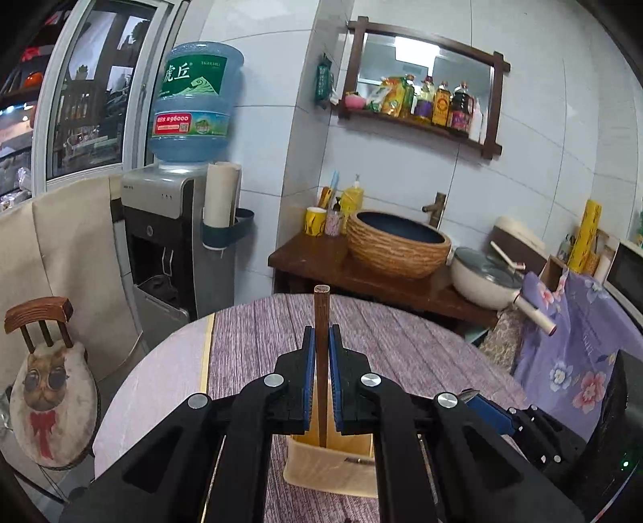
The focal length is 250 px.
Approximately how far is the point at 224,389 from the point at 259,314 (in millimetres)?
199

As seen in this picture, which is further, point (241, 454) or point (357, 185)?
point (357, 185)

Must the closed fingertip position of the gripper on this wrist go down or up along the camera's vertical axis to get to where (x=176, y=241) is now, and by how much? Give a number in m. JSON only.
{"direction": "up", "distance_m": 0.113}

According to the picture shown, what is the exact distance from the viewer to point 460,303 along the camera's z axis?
27.12 inches

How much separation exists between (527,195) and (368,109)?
0.844 meters

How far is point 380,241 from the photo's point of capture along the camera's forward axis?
2.307 feet

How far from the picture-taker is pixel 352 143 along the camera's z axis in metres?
0.981

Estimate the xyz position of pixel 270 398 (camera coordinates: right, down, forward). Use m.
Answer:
(-0.017, 0.041, 0.071)

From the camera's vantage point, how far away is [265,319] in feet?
1.607

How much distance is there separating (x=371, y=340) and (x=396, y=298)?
0.251 meters

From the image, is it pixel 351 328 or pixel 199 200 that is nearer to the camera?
pixel 351 328

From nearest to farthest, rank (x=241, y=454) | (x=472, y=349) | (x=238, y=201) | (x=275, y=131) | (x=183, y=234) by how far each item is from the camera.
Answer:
(x=241, y=454) → (x=472, y=349) → (x=183, y=234) → (x=275, y=131) → (x=238, y=201)

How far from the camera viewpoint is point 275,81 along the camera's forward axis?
598 mm

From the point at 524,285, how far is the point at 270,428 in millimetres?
931

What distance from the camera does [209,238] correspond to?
620 mm

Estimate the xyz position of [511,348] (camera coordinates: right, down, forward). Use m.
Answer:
(0.649, 0.269, 0.629)

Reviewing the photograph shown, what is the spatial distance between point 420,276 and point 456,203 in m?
0.477

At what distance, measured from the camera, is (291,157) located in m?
0.732

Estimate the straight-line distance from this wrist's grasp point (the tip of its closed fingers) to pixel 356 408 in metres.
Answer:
0.063

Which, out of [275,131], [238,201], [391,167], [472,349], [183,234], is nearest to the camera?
[472,349]

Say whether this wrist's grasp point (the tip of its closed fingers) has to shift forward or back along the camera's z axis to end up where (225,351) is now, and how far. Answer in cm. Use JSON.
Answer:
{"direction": "forward", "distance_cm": 25.8}

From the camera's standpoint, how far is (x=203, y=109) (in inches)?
19.93

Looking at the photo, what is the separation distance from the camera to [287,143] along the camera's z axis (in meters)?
0.678

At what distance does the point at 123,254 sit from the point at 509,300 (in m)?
1.298

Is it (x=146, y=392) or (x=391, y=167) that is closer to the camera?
(x=146, y=392)

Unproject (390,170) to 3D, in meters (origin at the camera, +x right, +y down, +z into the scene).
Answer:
(0.297, -0.434, 0.987)

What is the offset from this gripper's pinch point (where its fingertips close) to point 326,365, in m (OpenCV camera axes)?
(0.002, 0.014, -0.010)
